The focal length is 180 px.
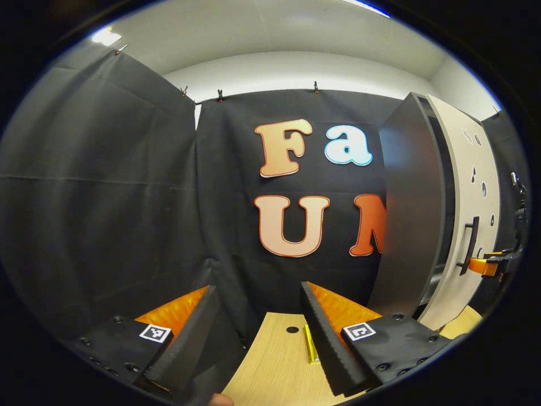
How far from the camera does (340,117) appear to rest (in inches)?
31.12

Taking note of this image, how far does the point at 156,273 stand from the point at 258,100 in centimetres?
109.9

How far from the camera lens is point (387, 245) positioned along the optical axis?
0.55 metres

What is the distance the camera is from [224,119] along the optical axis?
92.8 centimetres

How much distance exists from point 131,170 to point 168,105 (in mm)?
448

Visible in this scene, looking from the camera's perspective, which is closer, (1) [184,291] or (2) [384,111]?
(1) [184,291]

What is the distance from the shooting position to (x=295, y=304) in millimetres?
796

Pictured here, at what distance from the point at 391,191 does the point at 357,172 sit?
0.766 feet

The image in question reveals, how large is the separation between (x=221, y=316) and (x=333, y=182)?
0.95m

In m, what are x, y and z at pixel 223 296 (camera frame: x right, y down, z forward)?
(-0.241, 0.565, 0.815)

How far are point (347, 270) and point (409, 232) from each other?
42.4cm

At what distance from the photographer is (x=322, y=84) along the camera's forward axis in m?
0.87

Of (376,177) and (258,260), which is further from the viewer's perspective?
(258,260)

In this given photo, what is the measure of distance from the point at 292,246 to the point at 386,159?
585 millimetres

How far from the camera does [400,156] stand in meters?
0.45

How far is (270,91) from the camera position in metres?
0.88

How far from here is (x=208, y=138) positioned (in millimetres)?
904

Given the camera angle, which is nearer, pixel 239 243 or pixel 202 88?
pixel 239 243

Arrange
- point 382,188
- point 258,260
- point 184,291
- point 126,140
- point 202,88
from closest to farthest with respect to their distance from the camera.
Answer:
point 126,140, point 184,291, point 382,188, point 258,260, point 202,88

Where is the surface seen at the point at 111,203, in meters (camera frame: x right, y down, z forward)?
(-0.470, 0.001, 0.378)

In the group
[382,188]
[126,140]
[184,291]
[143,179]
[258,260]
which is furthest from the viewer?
[258,260]

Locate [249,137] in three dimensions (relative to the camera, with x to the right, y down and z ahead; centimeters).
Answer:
(-10.2, -38.4, 87.4)

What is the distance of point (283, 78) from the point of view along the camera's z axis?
3.006 ft
